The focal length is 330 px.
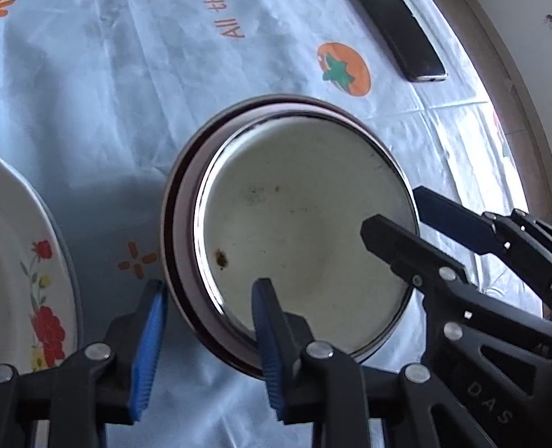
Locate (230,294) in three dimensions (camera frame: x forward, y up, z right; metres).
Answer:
(0.156, -0.035, -0.021)

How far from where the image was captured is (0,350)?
11.1cm

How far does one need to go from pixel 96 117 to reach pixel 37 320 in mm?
120

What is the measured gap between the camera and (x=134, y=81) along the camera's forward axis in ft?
0.58

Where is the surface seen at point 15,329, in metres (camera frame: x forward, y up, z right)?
(0.114, -0.054, -0.120)

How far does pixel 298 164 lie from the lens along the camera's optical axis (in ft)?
0.53

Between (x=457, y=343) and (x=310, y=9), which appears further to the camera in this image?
(x=310, y=9)

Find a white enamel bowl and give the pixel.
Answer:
(299,226)

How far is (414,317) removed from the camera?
0.23 m

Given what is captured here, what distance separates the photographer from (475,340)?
0.09 m

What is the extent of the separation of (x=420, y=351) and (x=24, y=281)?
0.875 feet

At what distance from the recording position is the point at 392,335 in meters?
0.22

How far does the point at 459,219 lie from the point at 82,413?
0.571 ft

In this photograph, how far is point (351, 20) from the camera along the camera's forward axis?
26.4 cm

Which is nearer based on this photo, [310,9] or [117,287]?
[117,287]

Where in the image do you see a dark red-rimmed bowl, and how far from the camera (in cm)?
(176,215), 11.2 cm

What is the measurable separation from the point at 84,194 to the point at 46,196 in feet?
0.07

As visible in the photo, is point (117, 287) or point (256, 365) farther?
point (117, 287)

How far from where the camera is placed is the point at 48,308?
0.11 m
